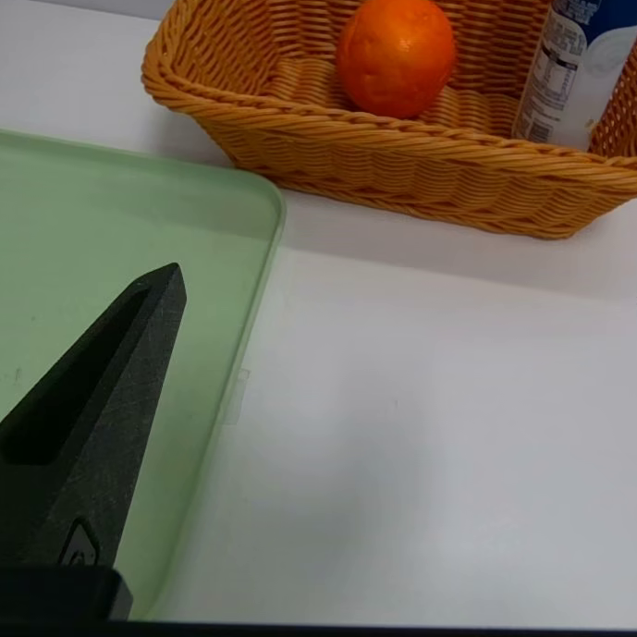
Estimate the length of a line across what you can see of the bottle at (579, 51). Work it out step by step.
Real size: about 4.6 cm
Edges: (541, 38), (623, 66)
Size in pixels = sqrt((623 - 541)^2 + (66 - 38)^2) = 87 px
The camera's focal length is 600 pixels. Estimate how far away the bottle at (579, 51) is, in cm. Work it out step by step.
Distance from the camera = focal length * real size / size in pixels = 600 * 4.6 / 87 = 31.7 cm
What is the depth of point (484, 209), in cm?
35.8
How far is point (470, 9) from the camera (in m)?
0.412
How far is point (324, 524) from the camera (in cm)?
26.8
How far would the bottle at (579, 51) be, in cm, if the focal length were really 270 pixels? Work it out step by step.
Distance from the camera = focal length * real size / size in pixels = 270 * 4.6 / 87 = 14.3 cm
